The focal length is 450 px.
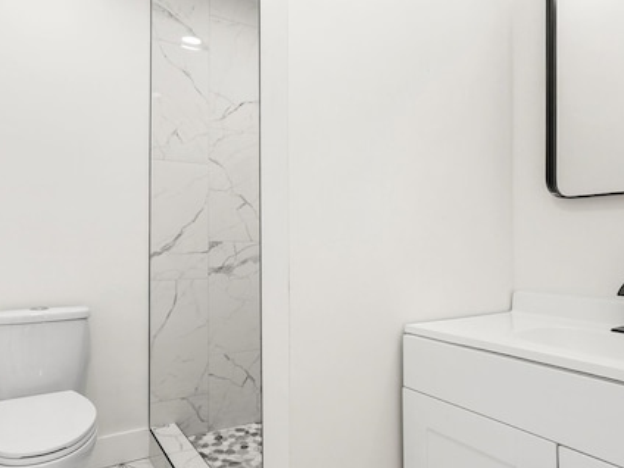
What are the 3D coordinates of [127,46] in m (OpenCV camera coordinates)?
(-0.91, -0.92, 2.20)

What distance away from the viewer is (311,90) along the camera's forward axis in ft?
3.40

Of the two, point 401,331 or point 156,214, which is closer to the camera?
point 401,331

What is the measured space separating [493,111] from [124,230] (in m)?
1.69

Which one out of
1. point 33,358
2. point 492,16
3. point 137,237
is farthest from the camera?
point 137,237

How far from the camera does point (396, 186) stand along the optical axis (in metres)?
1.18

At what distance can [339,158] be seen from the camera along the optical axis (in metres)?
1.08

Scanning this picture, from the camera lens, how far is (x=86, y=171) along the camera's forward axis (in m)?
2.07

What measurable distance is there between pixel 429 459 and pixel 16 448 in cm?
118

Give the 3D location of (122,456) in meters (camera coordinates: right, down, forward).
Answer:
(-0.92, 1.08, 2.12)

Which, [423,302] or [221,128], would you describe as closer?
[423,302]

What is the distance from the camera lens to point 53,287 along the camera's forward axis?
6.49ft

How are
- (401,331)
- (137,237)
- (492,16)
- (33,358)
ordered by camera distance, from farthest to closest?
1. (137,237)
2. (33,358)
3. (492,16)
4. (401,331)

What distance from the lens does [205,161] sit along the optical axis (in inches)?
94.3

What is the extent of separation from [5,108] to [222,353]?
5.12 ft

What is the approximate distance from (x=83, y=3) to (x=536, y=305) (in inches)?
90.0

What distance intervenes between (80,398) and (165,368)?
589mm

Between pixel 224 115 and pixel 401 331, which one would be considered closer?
pixel 401 331

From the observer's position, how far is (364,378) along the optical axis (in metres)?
1.11

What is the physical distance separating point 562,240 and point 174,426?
1.93 meters

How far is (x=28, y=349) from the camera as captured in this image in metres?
1.76

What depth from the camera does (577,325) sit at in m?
1.25

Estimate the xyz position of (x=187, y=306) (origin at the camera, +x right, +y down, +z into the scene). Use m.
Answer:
(-0.66, 0.38, 2.33)
